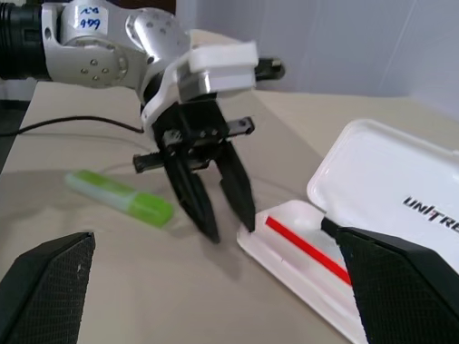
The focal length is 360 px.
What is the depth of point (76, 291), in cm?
8.7
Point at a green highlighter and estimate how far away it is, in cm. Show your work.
Position in the image: (148, 208)
Edges: (114, 208), (123, 185)
Apparent size = √((123 - 114)² + (208 - 185)²) = 25 px
Physical size ≈ 2.3 cm
Depth = focal length × physical size / apparent size = 360 × 2.3 / 25 = 33.1 cm
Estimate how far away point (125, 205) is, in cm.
32.5
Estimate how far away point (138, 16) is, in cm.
26.9
